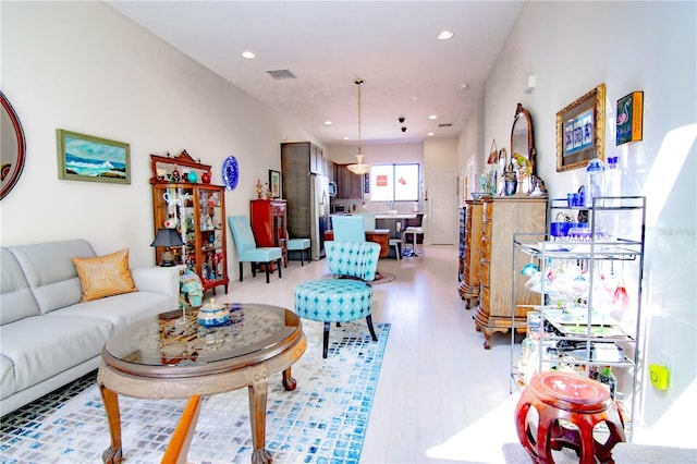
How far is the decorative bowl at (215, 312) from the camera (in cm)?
208.0
